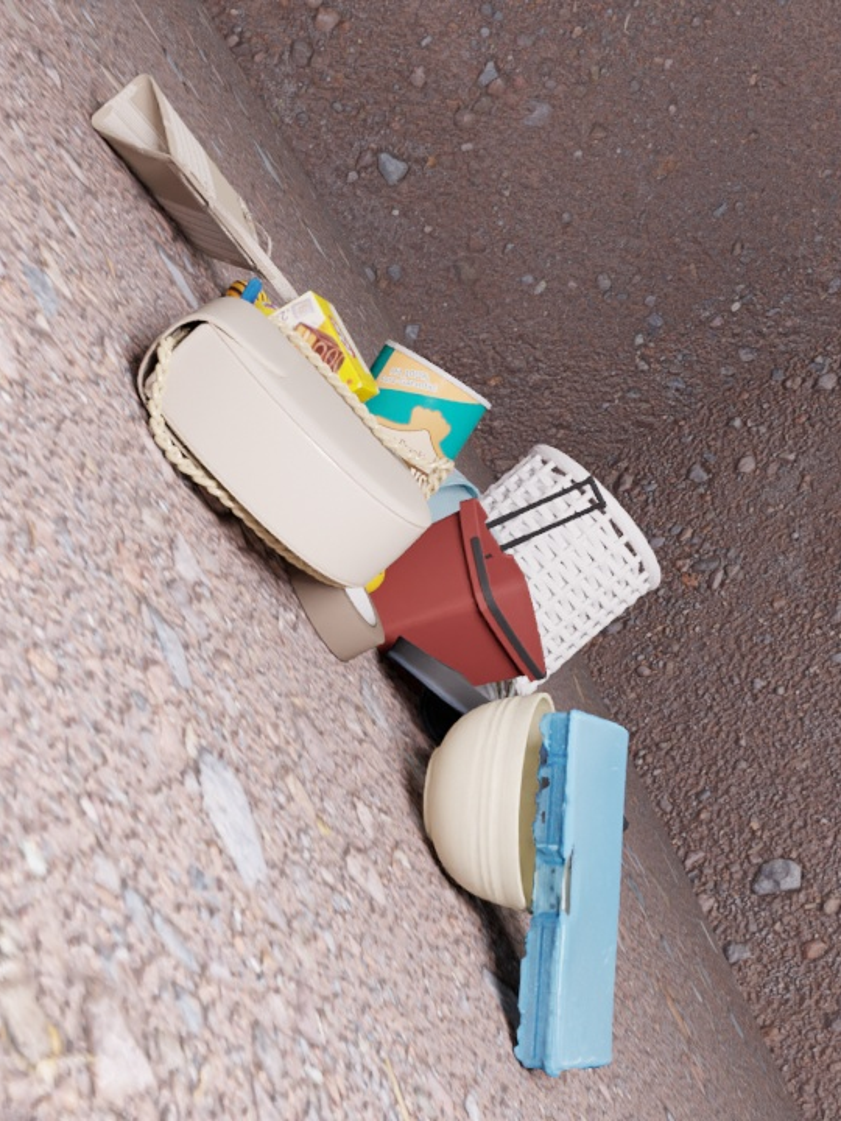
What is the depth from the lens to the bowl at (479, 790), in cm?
98.5
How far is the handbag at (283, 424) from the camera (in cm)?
93.6
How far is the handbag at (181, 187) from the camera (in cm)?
118.2
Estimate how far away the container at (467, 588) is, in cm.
117.9
